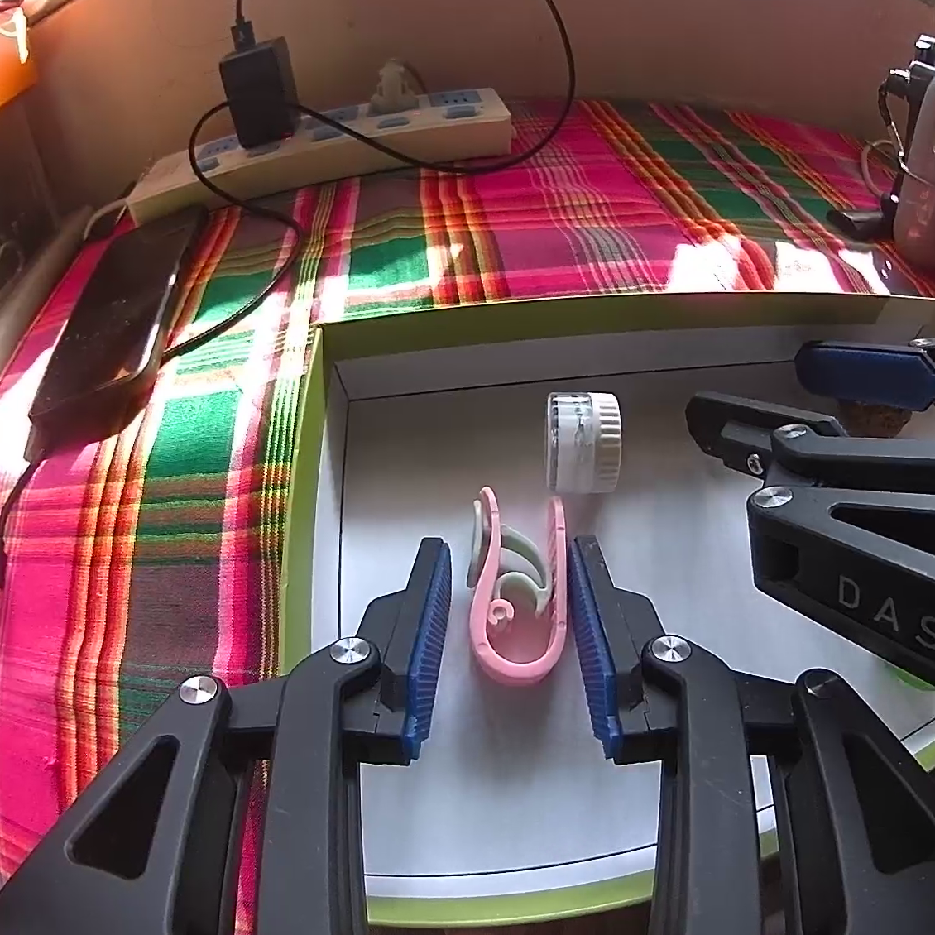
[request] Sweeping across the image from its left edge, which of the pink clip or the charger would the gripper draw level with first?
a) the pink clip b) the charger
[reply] b) the charger
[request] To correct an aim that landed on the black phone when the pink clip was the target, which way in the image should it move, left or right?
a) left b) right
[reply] b) right
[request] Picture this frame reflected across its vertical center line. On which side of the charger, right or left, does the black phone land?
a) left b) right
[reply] b) right
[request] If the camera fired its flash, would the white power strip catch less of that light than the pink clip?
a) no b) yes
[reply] b) yes
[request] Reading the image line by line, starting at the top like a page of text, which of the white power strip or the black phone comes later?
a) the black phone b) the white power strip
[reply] a) the black phone
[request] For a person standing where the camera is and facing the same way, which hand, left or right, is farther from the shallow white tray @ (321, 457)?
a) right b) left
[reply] a) right
